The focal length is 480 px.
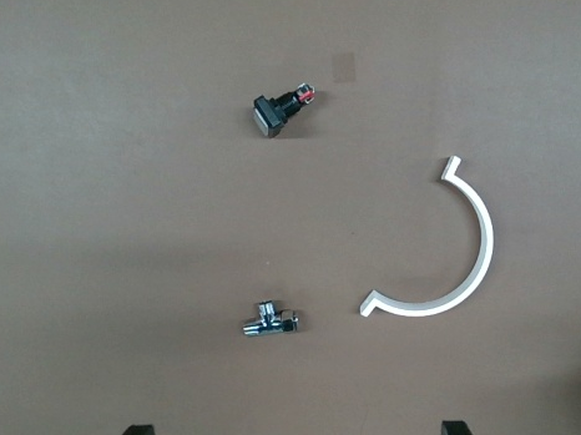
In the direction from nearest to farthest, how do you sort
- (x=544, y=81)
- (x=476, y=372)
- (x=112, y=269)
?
(x=544, y=81) < (x=476, y=372) < (x=112, y=269)

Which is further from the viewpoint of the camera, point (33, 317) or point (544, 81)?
point (33, 317)

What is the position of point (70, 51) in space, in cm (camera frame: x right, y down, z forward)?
(-23.2, -17.5, 54.6)

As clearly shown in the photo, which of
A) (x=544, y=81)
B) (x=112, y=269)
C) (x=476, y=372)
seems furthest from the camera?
(x=112, y=269)

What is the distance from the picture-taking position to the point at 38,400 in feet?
1.934

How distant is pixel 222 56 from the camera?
1.723 ft

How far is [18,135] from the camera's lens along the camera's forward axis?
56.2cm

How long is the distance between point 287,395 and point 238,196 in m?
0.236

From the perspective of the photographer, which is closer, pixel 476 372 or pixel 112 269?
pixel 476 372

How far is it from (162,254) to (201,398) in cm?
17.4

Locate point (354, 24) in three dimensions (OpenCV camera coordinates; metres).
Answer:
(0.067, -0.198, 0.505)

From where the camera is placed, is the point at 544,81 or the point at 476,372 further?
the point at 476,372

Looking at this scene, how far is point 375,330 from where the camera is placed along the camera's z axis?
0.531 meters

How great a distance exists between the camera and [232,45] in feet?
1.715

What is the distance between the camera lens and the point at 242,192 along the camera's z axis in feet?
1.757

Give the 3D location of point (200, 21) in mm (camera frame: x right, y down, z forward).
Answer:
(-93, -202, 525)

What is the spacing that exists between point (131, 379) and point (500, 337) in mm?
429

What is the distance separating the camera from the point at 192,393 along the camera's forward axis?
565 mm

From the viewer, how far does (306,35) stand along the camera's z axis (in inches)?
20.15

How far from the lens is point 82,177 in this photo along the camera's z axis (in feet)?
1.827

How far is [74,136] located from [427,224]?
1.300ft

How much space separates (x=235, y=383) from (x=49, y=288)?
0.240m

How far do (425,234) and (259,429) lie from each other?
298 mm
